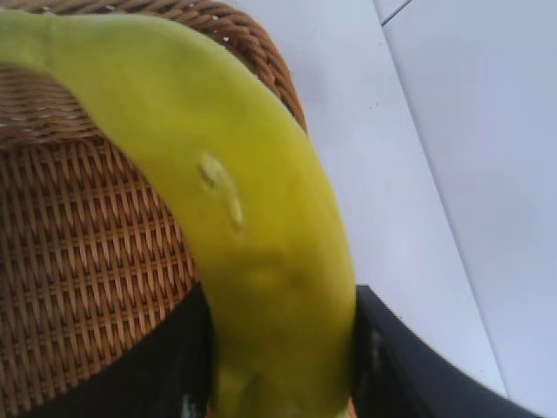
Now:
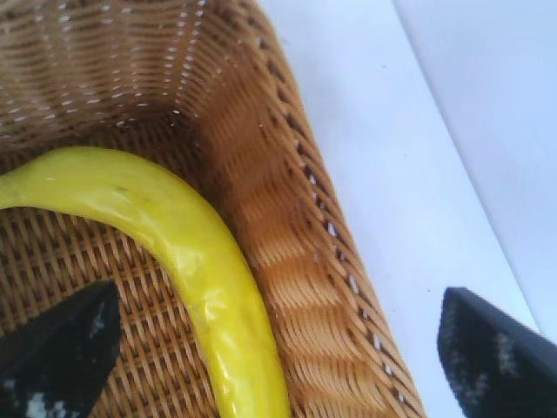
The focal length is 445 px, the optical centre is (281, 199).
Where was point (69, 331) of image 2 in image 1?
on the gripper
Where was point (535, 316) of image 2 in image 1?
out of view
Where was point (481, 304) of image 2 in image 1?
on the gripper
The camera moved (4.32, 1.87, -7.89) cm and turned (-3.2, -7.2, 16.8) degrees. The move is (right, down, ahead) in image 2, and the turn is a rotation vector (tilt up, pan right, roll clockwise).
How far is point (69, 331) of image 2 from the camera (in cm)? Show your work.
In image 1: it moves with the camera, so can't triangulate
Depth by eye ≈ 9.4 cm
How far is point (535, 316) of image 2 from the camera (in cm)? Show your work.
In image 1: out of view, so can't triangulate
Depth by eye ≈ 36.9 cm
